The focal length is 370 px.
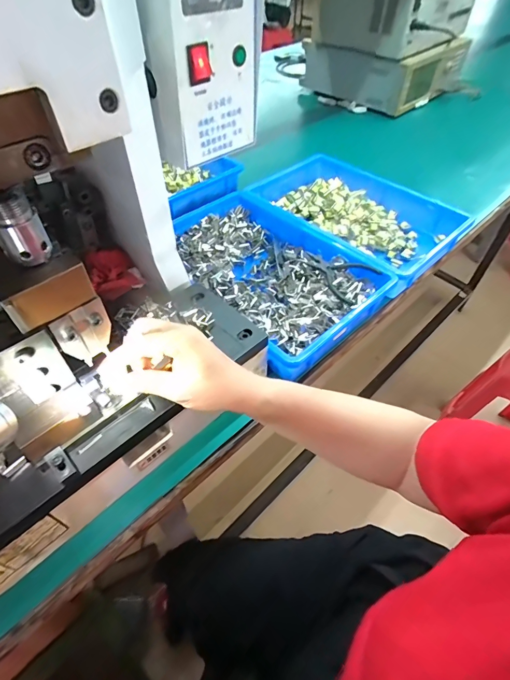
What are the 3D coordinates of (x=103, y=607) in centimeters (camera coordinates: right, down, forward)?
(-34.7, 61.3, 84.0)

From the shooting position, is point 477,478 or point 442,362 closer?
point 477,478

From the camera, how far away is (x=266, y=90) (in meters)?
1.381

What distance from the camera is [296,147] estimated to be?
3.345ft

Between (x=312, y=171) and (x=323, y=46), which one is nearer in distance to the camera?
(x=312, y=171)

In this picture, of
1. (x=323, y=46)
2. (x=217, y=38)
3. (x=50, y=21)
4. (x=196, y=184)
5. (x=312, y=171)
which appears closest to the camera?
(x=50, y=21)

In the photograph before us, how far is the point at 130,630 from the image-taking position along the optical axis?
0.840 meters

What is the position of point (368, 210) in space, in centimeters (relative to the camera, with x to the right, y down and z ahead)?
(22.2, -25.2, 71.5)

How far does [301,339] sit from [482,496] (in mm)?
287

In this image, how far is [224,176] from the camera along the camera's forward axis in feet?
2.515

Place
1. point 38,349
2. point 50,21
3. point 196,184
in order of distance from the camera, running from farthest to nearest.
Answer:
point 196,184 > point 38,349 > point 50,21

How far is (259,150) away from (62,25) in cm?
93.0

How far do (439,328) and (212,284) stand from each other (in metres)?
1.275

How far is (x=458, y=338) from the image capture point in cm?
155.5

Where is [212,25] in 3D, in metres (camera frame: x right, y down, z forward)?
(-0.039, -0.293, 0.342)

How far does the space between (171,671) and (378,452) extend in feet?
2.772

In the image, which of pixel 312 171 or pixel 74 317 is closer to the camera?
pixel 74 317

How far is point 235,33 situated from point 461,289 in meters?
1.408

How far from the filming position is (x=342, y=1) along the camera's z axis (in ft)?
3.219

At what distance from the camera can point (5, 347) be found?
0.242 m

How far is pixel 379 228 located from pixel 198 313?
43.2cm

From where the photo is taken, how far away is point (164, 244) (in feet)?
1.537

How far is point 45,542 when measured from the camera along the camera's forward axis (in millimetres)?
348
